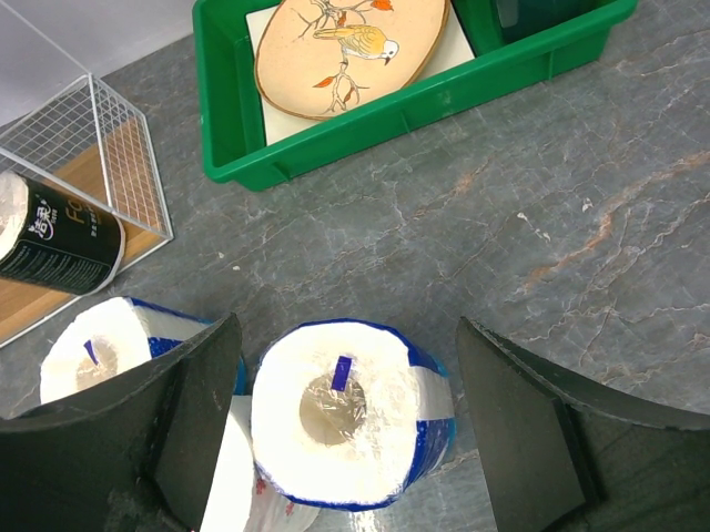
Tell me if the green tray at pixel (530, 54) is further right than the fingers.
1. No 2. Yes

2.

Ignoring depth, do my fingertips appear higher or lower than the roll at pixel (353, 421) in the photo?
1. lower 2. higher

2.

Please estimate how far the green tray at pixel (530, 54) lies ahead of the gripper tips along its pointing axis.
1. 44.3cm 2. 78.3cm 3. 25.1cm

3.

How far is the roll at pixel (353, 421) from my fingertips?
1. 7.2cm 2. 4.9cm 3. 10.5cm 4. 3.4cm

3.

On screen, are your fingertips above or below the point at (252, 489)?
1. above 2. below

1.

